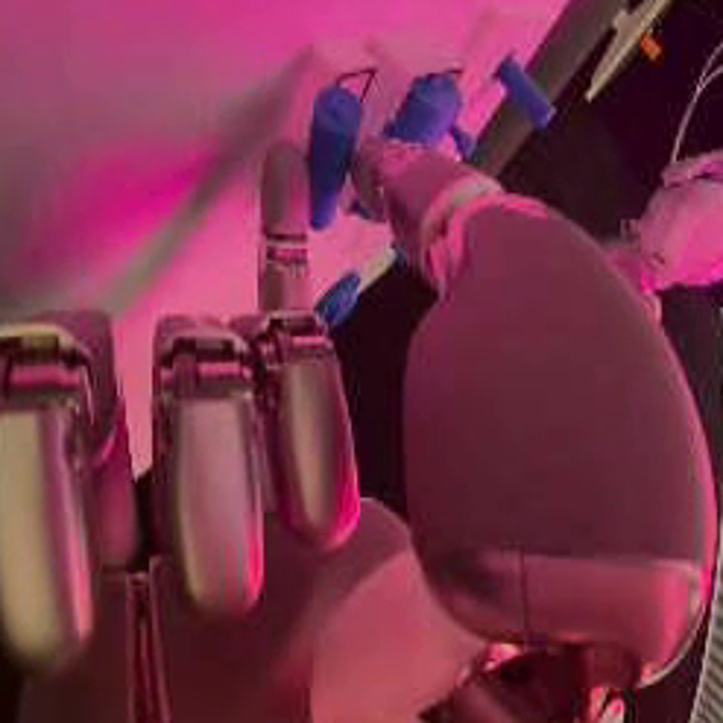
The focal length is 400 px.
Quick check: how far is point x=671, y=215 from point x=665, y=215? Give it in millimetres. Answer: 7 millimetres
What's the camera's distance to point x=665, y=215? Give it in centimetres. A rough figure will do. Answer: 34 centimetres
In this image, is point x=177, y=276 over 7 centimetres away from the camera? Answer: yes
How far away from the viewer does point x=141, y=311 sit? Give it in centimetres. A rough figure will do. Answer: 14 centimetres
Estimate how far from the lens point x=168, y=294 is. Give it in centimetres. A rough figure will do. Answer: 15 centimetres
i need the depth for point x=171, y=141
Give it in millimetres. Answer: 92 millimetres
